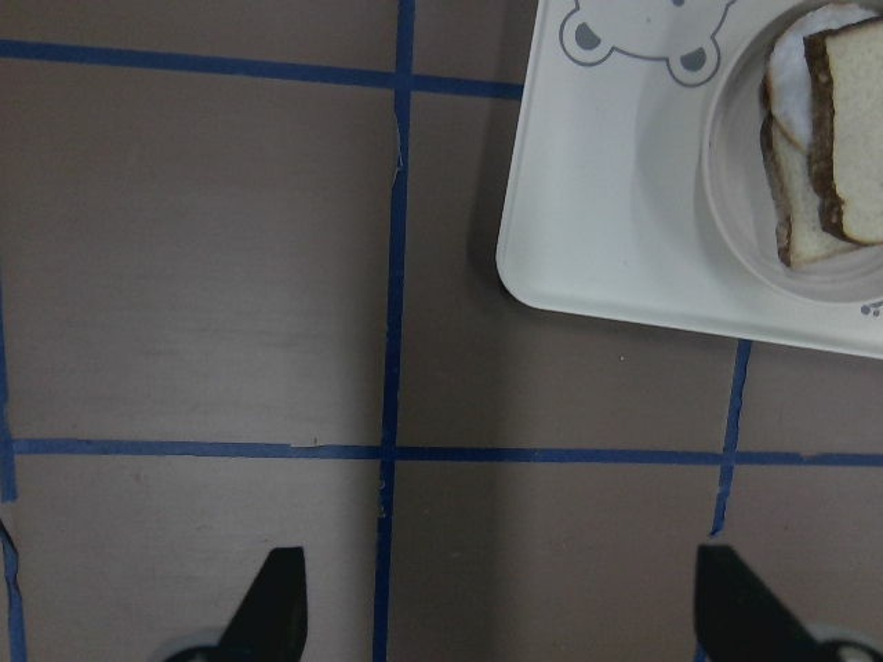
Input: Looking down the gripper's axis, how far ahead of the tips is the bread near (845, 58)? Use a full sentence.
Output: Ignoring sideways offset, the bread near (845, 58) is ahead of the fingertips along the approach axis by 21.7 centimetres.
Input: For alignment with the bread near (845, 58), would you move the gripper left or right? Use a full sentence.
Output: Compared with the jaws, the bread near (845, 58) is off to the right.
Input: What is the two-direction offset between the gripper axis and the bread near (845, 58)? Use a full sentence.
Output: The in-plane displacement from the gripper axis to the bread near (845, 58) amounts to 20.8 centimetres right and 18.7 centimetres up.
